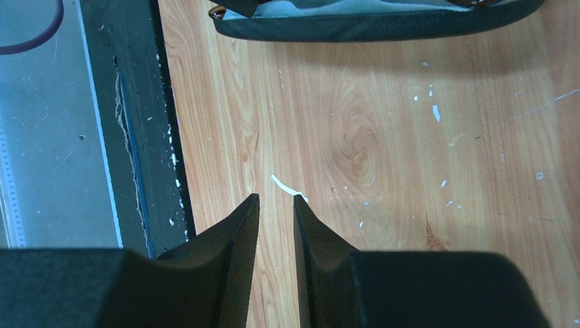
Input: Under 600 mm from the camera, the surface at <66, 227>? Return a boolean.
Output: True
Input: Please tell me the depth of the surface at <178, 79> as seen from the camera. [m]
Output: Around 0.262 m.
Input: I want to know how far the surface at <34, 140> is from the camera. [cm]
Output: Around 45.1 cm.
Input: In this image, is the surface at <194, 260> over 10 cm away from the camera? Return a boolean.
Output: False
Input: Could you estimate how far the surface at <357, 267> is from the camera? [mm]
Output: Around 33 mm.
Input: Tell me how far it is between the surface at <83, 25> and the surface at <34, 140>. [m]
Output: Around 0.232 m.
